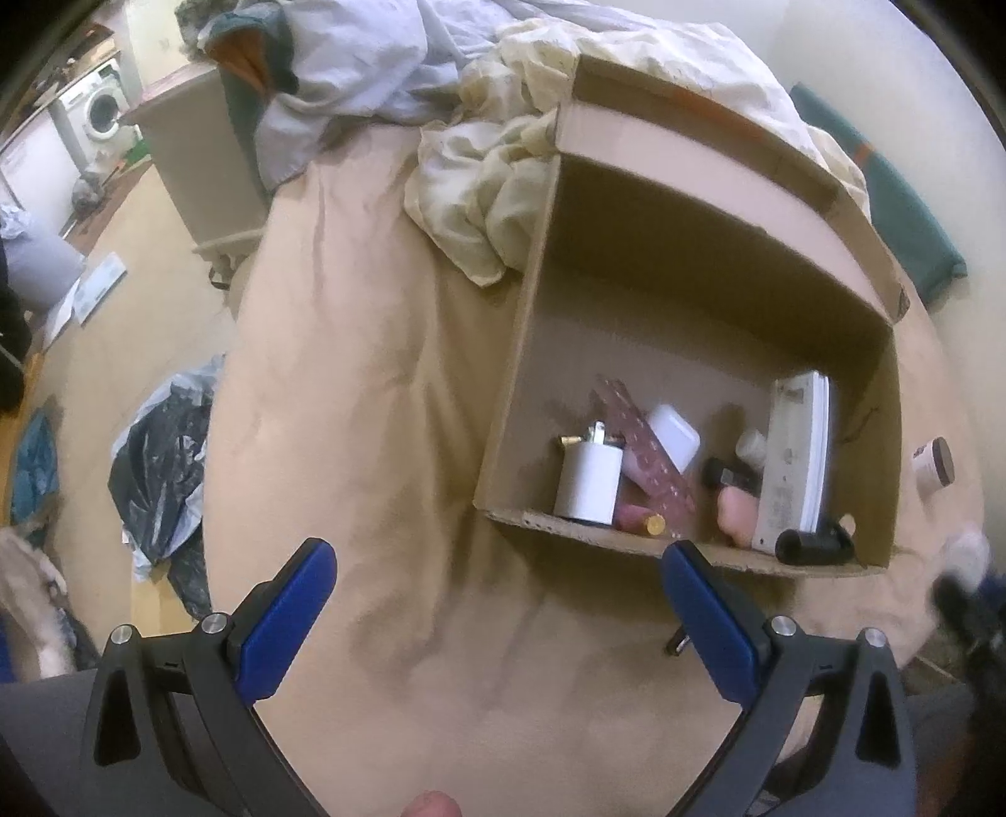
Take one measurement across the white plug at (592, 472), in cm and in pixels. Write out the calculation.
Real size ~ 3.3 cm
Edges: (561, 469), (620, 475)
Apparent size = sqrt((620 - 561)**2 + (475 - 469)**2) = 59 px
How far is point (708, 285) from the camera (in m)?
0.232
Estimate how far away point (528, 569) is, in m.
0.211
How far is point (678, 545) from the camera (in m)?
0.100
